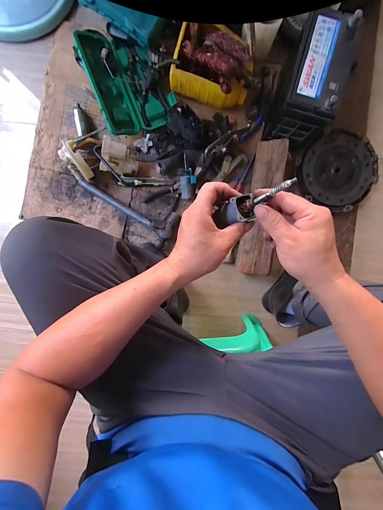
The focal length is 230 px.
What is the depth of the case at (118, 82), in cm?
65.5
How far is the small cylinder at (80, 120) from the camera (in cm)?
68.8
